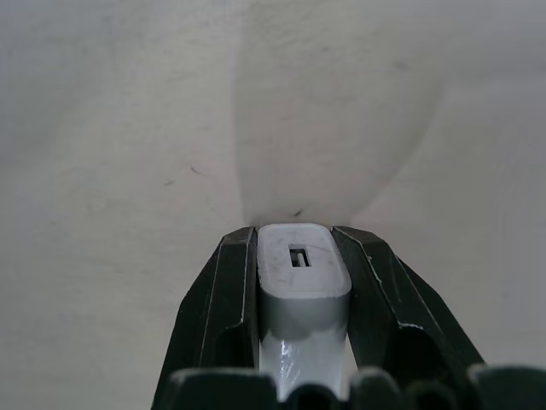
| 3D dist the white charger seen at (x=299, y=273) to point (x=305, y=208) | 2.7 cm |
| camera-to-point (x=258, y=354) distance | 7.5 cm |
